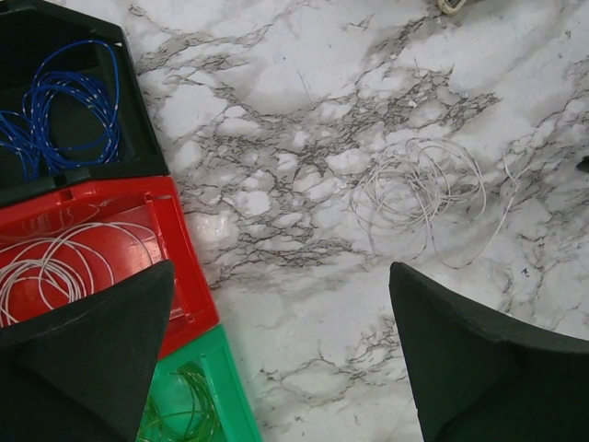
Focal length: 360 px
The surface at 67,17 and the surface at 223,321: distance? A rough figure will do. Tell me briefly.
Straight line: 251 millimeters.
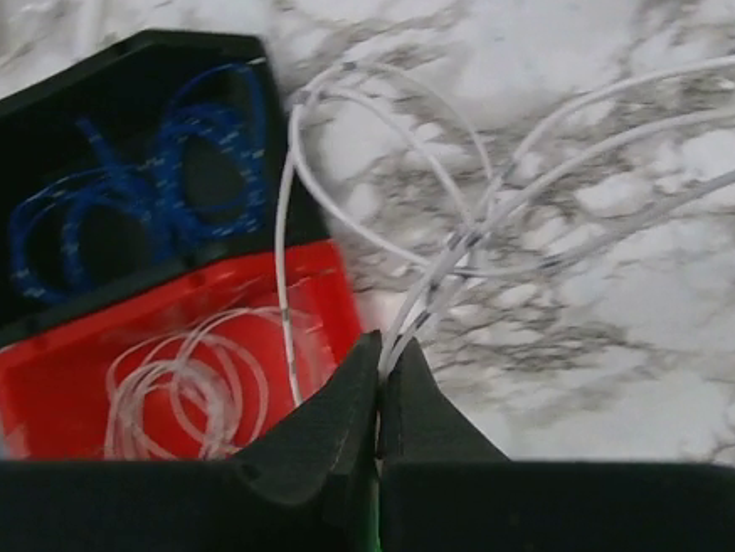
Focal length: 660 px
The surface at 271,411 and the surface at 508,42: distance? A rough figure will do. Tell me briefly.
Straight line: 250 millimeters.
